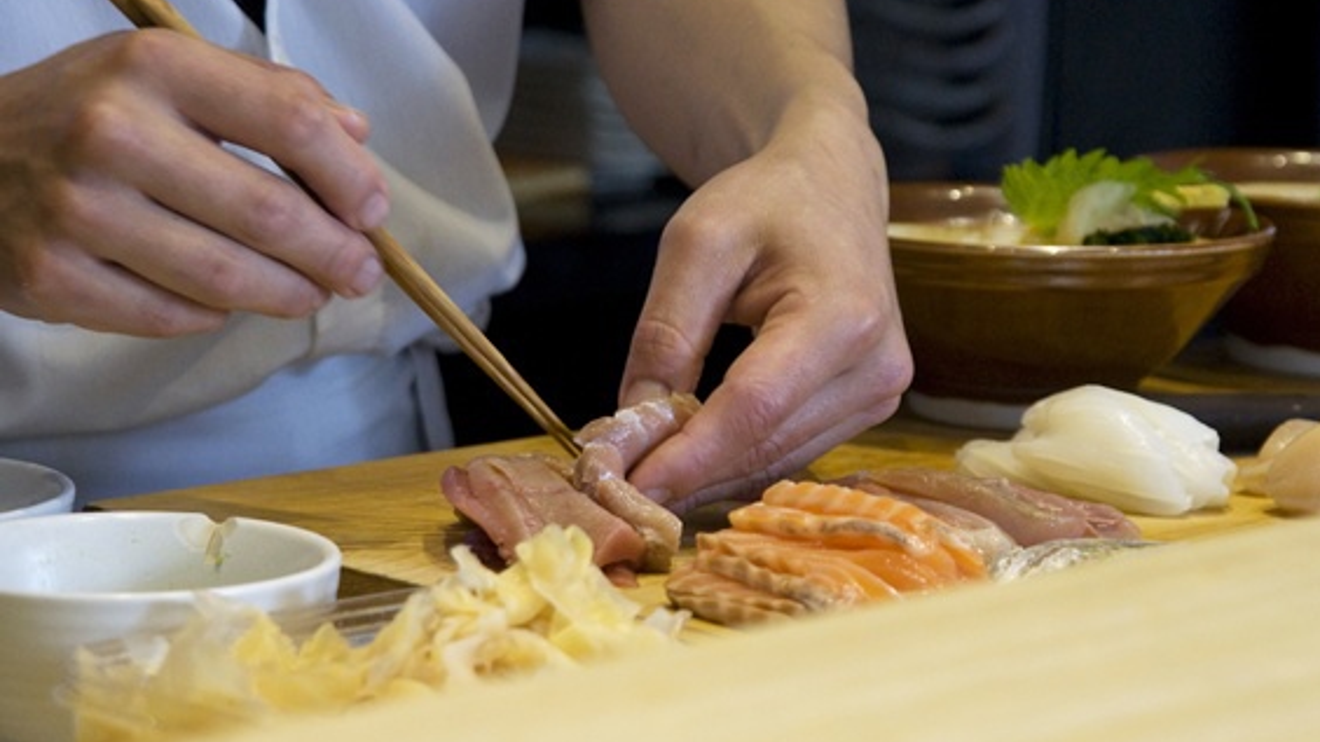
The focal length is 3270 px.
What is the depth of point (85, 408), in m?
1.26
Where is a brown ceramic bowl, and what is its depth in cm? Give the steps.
Position in the image: (1054, 300)
Edge pixels: (904, 310), (1260, 263)
Span in the image = √((1260 − 904)² + (310 − 263)²) = 359 px
Physical span ≈ 14.4 cm
Distance from the camera = focal length × physical span / span in the image = 3270 × 14.4 / 359 = 131.2 cm
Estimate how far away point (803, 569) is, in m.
1.01
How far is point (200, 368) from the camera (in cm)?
127.6
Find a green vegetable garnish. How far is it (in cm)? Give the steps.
Position in the image: (1094, 169)
Edge pixels: (1002, 193), (1227, 190)
Span in the image = √((1227 − 1002)² + (193 − 190)²) = 225 px
Physical span ≈ 9.4 cm
Distance from the camera = focal length × physical span / span in the image = 3270 × 9.4 / 225 = 136.6 cm
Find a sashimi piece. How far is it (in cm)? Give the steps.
Position in the image: (1005, 504)
Edge pixels: (843, 478), (1138, 534)
Span in the image = √((1138 − 843)² + (534 − 478)²) = 300 px
Physical span ≈ 10.2 cm
Distance from the camera = focal length × physical span / span in the image = 3270 × 10.2 / 300 = 111.2 cm
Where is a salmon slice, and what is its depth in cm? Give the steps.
Position in the image: (881, 513)
Edge pixels: (775, 483), (984, 555)
Span in the image = √((984 − 775)² + (555 − 483)²) = 221 px
Physical span ≈ 7.0 cm
Distance from the camera = focal length × physical span / span in the image = 3270 × 7.0 / 221 = 103.6 cm
